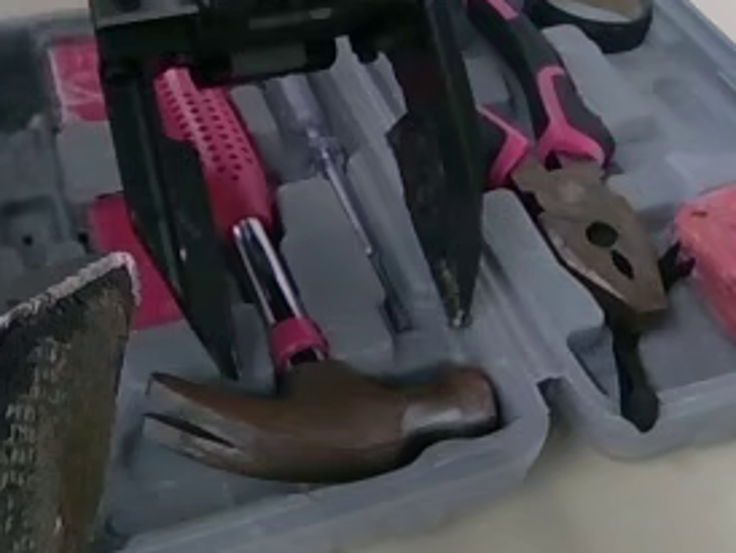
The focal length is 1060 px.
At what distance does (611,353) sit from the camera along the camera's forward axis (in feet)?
0.823

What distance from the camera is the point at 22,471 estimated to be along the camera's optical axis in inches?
2.96

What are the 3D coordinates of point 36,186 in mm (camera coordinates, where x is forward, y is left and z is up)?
(282, 89, 24)

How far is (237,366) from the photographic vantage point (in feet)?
0.792

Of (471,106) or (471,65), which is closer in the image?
(471,106)

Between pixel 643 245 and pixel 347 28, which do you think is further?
pixel 643 245

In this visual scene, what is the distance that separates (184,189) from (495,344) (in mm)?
81

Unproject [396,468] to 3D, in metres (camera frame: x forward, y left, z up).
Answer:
(0.229, -0.006, -0.041)

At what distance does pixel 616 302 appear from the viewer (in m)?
0.260

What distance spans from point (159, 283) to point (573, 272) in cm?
10.3

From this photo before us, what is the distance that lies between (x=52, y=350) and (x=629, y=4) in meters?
0.309

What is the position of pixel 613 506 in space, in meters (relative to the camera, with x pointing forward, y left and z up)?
(0.233, -0.054, -0.051)

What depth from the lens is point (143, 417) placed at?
0.235m

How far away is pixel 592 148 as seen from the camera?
0.964 ft

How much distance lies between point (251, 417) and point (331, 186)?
0.081 metres

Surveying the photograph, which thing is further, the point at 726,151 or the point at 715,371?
the point at 726,151

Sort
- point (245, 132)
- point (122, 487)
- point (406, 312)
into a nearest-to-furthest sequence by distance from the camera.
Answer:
point (122, 487) → point (406, 312) → point (245, 132)

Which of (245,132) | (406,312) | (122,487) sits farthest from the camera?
(245,132)

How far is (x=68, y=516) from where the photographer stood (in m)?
0.085

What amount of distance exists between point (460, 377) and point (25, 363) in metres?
0.171

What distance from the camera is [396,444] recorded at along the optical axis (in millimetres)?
229

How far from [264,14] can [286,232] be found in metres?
0.069

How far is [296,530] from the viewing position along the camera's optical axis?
0.698 feet
